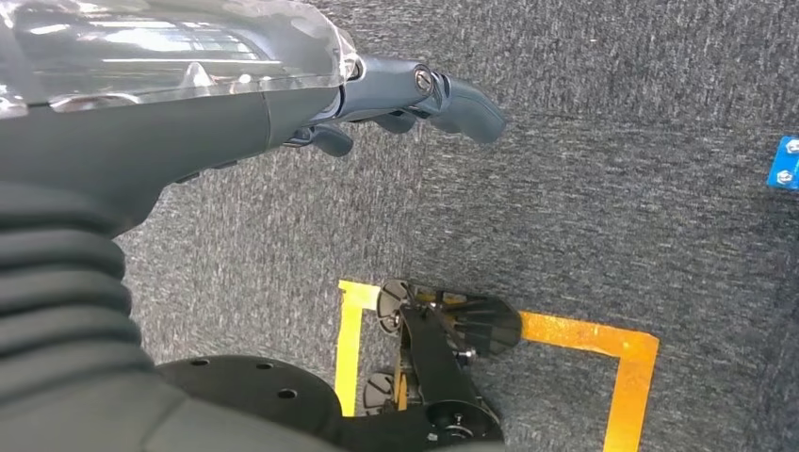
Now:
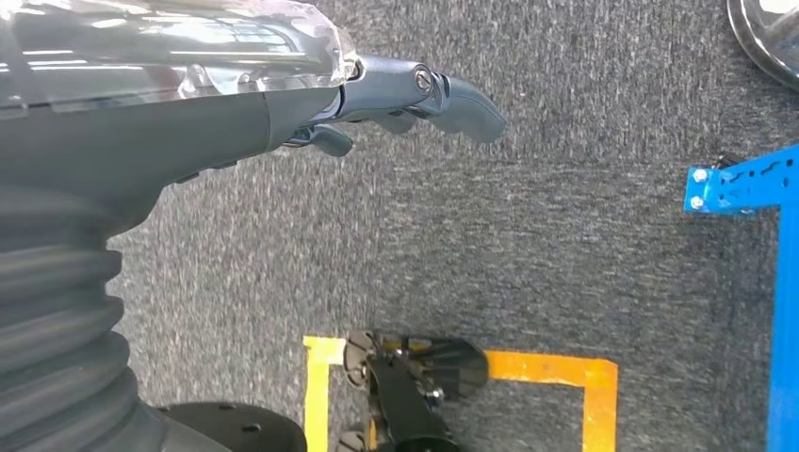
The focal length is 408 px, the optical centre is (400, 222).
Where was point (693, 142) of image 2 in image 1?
[790, 106]
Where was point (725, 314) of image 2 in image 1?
[792, 300]
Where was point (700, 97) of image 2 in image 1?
out of view
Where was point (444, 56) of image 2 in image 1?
out of view
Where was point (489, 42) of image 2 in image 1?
out of view
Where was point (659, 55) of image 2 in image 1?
out of view
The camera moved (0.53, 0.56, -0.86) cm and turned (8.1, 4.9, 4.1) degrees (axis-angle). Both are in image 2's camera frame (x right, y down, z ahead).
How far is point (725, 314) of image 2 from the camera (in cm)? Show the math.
Match in image 1: (792, 300)
Lens distortion: small
Without the rotation = (792, 300) rotated by (-8.1, -4.9, -4.1) degrees = (747, 327)
Disparity in x = 747 - 725 = 22 px
Pixels from centre = 747 - 400 = 347 px
Depth = (focal length × move right - pixels from centre × move ahead) / disparity = (408 × 0.53 - 347 × (-0.86)) / 22 = (216.24 - (-298.42)) / 22 = 514.66 / 22 = 23.4 cm
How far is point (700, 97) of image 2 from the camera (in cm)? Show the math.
Match in image 1: out of view, so can't triangulate
Estimated depth ≈ 25.2 cm
